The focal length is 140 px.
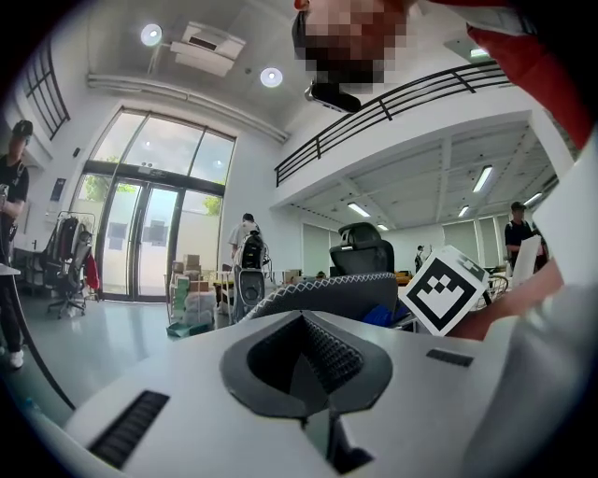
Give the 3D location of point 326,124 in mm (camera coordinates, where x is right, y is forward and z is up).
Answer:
(571, 2612, 2629)

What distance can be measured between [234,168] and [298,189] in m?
1.781

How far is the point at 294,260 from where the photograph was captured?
4.141 meters

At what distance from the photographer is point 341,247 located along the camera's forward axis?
3.103 feet

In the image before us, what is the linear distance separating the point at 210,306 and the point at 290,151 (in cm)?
405.2

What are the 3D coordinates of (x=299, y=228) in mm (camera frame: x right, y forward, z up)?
(-50, 4397, 414)

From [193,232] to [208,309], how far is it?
5.997 feet

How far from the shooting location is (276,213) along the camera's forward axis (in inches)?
150.97

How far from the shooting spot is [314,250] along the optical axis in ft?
15.910

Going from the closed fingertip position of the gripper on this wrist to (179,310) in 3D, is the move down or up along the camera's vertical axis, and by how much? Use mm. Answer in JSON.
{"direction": "down", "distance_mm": 864}

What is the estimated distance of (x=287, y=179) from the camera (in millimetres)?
3540

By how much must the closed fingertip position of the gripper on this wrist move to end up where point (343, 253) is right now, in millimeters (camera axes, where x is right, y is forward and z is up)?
(300, 891, -34)

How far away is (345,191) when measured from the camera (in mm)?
3284

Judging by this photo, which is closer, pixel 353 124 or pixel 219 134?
pixel 353 124

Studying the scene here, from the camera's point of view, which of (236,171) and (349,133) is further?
(236,171)

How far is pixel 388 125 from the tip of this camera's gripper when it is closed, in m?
2.620

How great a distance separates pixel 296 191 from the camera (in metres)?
2.965

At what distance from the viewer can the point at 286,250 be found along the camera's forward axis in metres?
3.962

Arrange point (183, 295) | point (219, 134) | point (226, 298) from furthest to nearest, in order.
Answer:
point (219, 134), point (226, 298), point (183, 295)

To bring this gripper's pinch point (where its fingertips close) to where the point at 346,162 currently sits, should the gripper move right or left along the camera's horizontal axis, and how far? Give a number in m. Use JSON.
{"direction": "right", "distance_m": 0.733}

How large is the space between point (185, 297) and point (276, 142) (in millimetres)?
4759

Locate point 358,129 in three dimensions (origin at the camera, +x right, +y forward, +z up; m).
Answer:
(1.051, 2.088, 2.066)

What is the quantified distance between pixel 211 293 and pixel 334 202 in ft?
11.835

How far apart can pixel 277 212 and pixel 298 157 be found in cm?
156.2

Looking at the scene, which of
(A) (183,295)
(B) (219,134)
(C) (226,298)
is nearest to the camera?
(A) (183,295)

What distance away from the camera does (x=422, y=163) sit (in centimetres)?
194.5

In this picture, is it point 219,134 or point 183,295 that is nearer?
point 183,295
